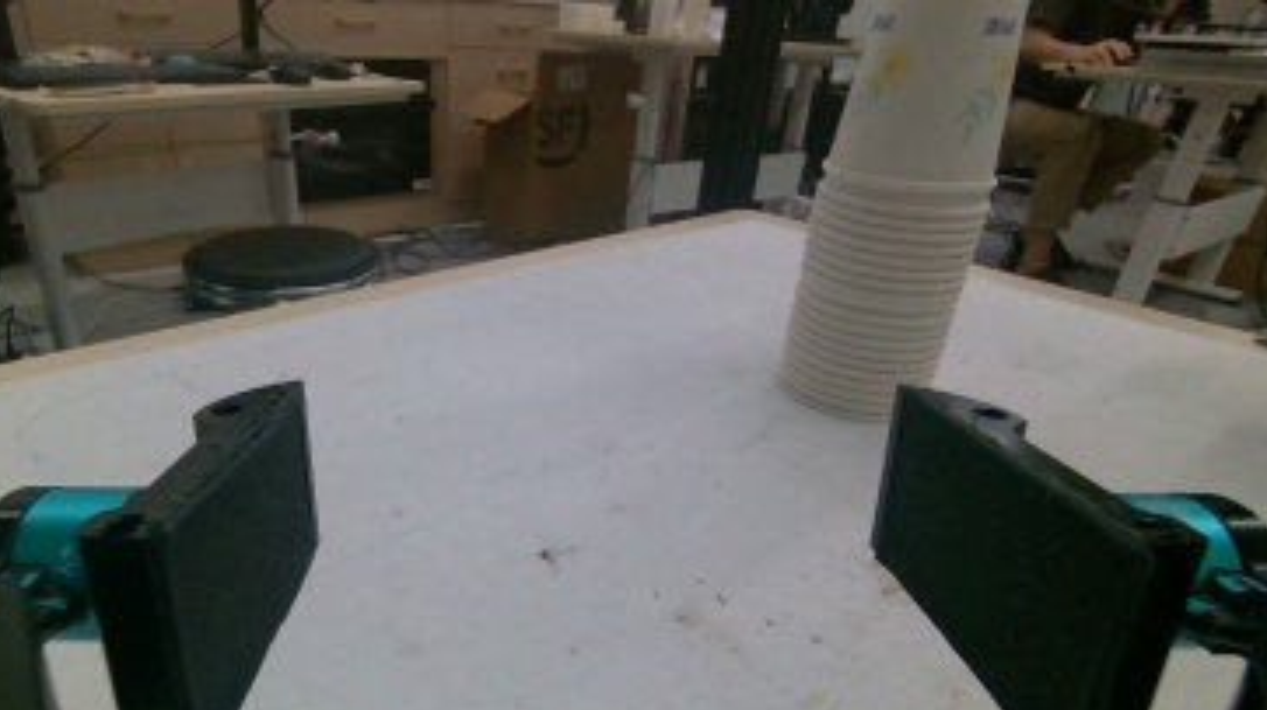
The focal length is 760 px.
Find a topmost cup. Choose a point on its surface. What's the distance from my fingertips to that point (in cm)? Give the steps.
Where the fingertips would meet: at (593, 470), depth: about 11.4 cm
Topmost cup: at (932, 82), depth: about 29.9 cm
Forward = object depth - fingertip depth = 29.9 - 11.4 = 18.5 cm
Right of the fingertips: about 15.0 cm
Down from the fingertips: about -14.1 cm
Straight-line distance = sqrt(forward^2 + right^2 + down^2) = sqrt(18.5^2 + 15.0^2 + (-14.1)^2) = 27.7 cm
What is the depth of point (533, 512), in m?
0.281
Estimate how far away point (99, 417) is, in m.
0.325
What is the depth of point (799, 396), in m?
0.373
